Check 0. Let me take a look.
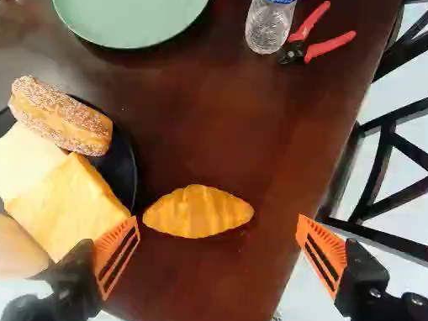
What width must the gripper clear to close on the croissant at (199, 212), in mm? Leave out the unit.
65
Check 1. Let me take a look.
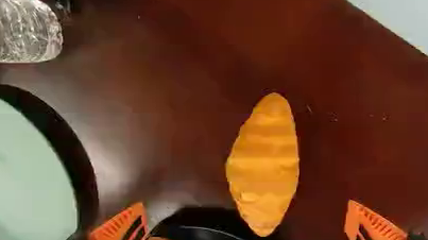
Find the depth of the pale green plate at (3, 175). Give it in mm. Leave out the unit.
363
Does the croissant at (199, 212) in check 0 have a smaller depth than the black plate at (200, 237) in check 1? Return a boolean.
True
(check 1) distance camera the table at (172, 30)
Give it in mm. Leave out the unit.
235
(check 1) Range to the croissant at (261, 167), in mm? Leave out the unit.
217
